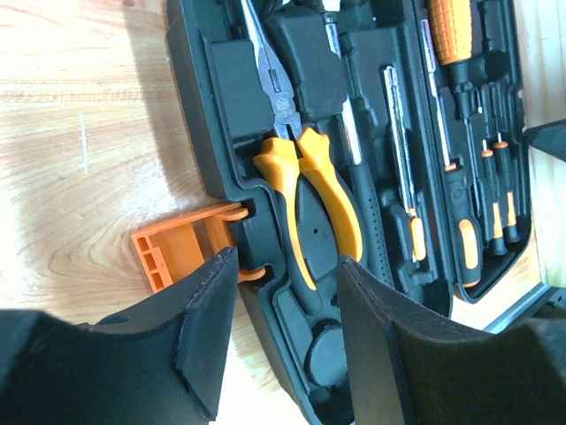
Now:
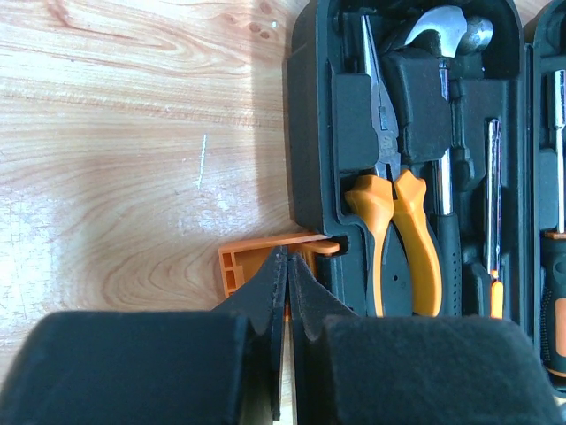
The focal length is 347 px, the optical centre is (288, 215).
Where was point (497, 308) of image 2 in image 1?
[419, 242]
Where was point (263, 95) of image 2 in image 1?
[140, 66]
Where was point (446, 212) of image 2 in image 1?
[356, 162]
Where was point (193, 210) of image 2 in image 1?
[85, 193]
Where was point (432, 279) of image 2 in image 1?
[346, 225]
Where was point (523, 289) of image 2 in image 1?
[442, 223]
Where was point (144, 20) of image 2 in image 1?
out of view
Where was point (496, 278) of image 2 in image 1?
[414, 215]
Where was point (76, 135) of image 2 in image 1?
out of view
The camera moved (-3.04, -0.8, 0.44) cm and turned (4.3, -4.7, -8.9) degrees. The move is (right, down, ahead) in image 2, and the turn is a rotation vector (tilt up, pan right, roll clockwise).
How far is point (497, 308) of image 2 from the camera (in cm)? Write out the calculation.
Same point in image 1: (419, 242)
Lens distortion: small
Corrected for the turn = (419, 242) rotated by (-4.3, 4.7, 8.9) degrees = (446, 293)
Shift in x = 446 - 497 = -51 px
Pixels from centre = 446 - 288 = 158 px
Depth = (focal length * move right - pixels from centre * move ahead) / shift = (347 * (-3.04) - 158 * 0.44) / (-51) = (-1054.88 - 69.52) / (-51) = -1124.4 / (-51) = 22.0 cm
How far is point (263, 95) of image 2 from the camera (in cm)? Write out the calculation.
Same point in image 1: (140, 66)
Lens distortion: small
Corrected for the turn = (140, 66) rotated by (-4.3, 4.7, 8.9) degrees = (197, 82)
Shift in x = 197 - 263 = -66 px
Pixels from centre = 197 - 288 = -91 px
Depth = (focal length * move right - pixels from centre * move ahead) / shift = (347 * (-3.04) - (-91) * 0.44) / (-66) = (-1054.88 - (-40.04)) / (-66) = -1014.84 / (-66) = 15.4 cm
